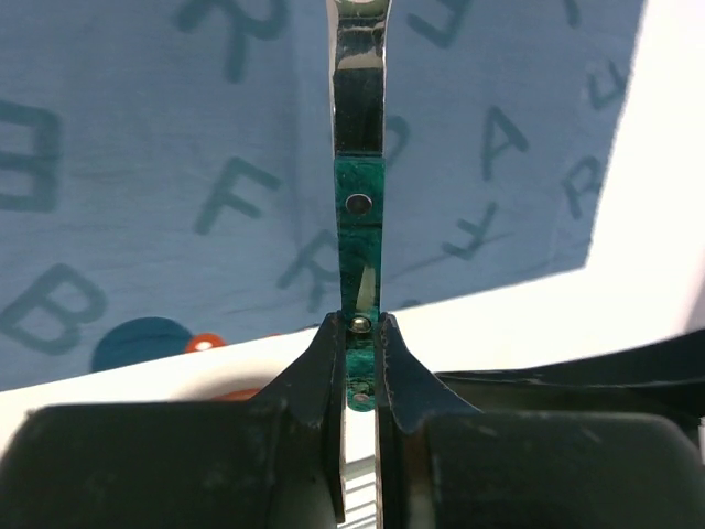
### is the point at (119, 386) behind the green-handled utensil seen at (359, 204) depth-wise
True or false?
true

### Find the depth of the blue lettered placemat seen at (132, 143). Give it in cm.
Around 25 cm.

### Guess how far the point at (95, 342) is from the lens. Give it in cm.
Estimated at 28 cm.

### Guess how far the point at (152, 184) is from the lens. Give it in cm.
I'd say 26 cm.

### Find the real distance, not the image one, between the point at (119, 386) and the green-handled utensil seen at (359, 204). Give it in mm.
About 284 mm.

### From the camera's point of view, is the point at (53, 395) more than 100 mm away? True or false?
true

